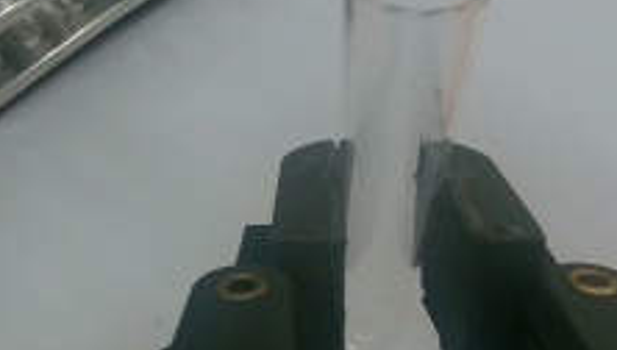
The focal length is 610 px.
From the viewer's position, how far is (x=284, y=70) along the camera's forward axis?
27.3 centimetres

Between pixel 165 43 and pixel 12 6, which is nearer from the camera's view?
pixel 12 6

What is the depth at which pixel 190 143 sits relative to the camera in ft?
0.826

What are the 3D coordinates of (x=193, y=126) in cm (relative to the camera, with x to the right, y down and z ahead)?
(-4.8, -2.0, 25.7)

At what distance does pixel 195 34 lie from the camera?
0.290m

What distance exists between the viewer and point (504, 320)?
0.076 m

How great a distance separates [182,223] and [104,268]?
3.2 cm

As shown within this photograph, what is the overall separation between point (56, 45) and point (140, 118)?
0.049 metres

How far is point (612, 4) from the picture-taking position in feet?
0.948

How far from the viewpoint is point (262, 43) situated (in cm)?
28.5

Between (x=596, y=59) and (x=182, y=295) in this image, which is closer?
(x=182, y=295)

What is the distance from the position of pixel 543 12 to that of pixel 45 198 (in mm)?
237

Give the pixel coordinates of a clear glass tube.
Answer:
(415, 62)

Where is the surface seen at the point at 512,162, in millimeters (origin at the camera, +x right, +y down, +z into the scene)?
(82, -5, 239)

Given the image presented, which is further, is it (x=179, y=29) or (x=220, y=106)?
(x=179, y=29)

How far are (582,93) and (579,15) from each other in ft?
0.167

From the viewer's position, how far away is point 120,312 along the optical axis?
210 mm

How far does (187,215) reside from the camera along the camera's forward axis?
0.232 m
